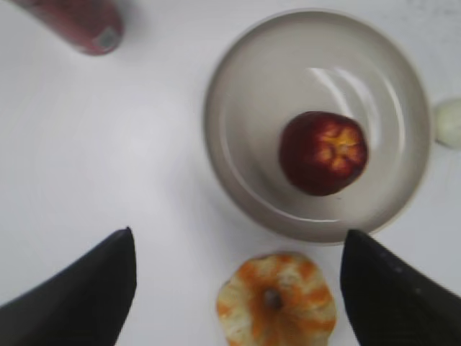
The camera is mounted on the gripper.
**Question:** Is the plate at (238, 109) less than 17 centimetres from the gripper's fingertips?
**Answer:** nope

